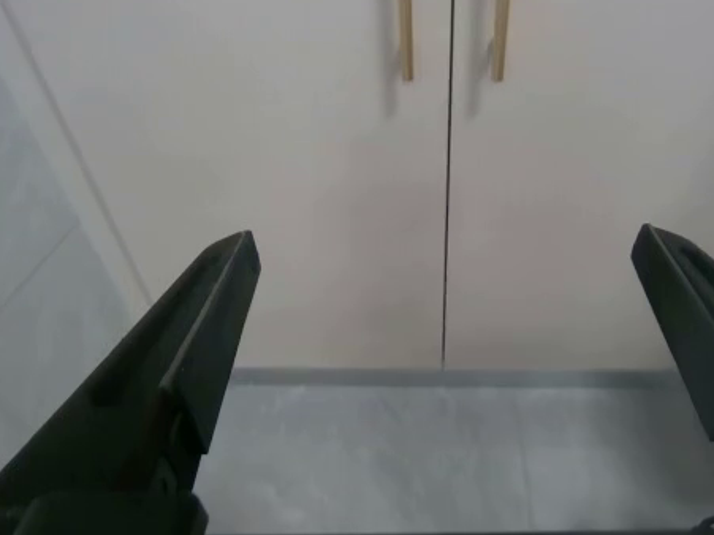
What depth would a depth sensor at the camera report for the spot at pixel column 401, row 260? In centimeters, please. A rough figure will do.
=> 65cm.
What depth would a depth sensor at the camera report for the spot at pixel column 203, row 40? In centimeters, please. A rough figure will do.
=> 49cm.
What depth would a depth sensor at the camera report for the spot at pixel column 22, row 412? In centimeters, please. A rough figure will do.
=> 57cm.
